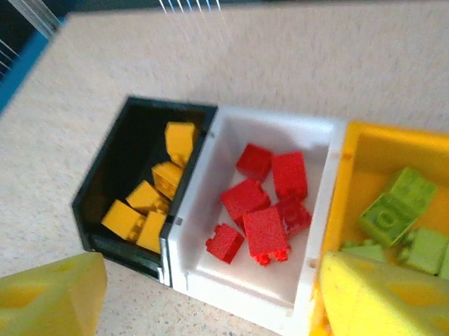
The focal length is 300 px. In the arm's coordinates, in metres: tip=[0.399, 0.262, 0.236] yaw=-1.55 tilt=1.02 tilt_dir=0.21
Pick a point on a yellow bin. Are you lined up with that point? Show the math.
Yellow bin: at (373, 154)
Spot straight below the gripper: (275, 306)
Offset right in the picture ≈ 0.100 m
Offset up in the picture ≈ 0.117 m
Picture right, in the arm's axes = (cos(yaw), sin(yaw)) = (cos(-1.55), sin(-1.55)) = (0.021, -1.000)
Picture up, in the arm's axes = (-sin(yaw), cos(yaw)) = (1.000, 0.021)
Move = offset right × picture right + offset up × picture up = 0.100 × (0.021, -1.000) + 0.117 × (1.000, 0.021) = (0.119, -0.098) m
Goal = tip + move = (0.399, 0.262) + (0.119, -0.098) = (0.518, 0.164) m
Distance to move = √(0.119² + (-0.098)²) = 0.154 m
Lined up (within 0.02 m)? 0.154 ≥ 0.02, so no
